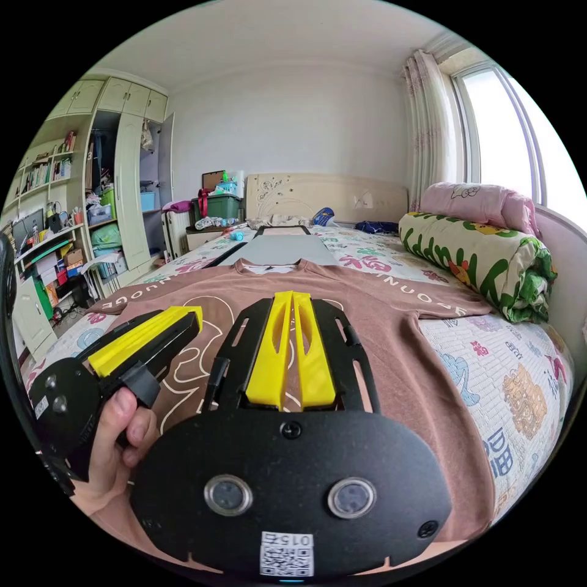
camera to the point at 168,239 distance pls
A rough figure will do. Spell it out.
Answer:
two hundred fourteen centimetres
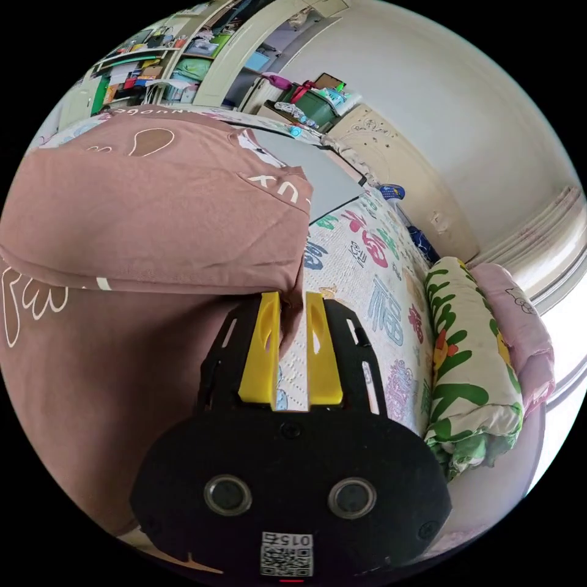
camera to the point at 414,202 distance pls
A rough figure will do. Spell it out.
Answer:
one hundred fifty-nine centimetres
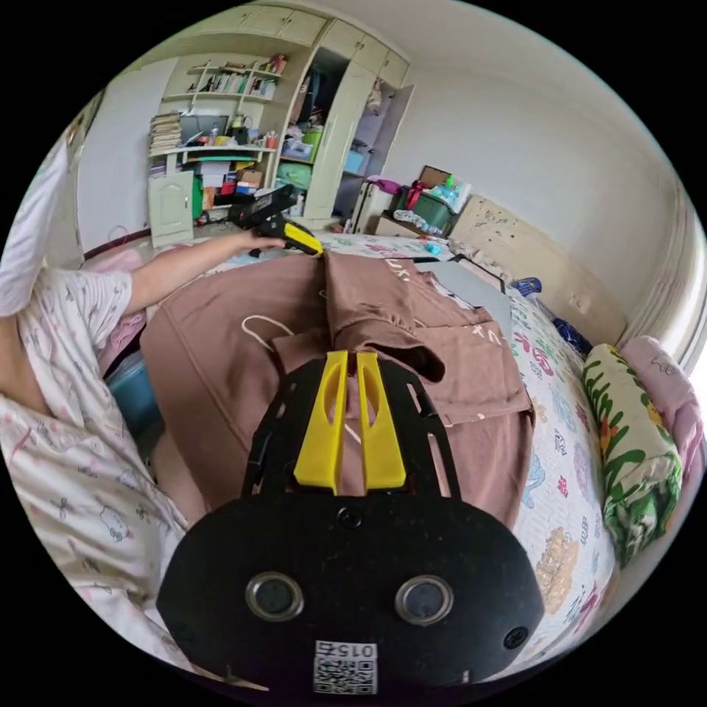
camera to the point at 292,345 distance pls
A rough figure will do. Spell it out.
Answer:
thirty centimetres
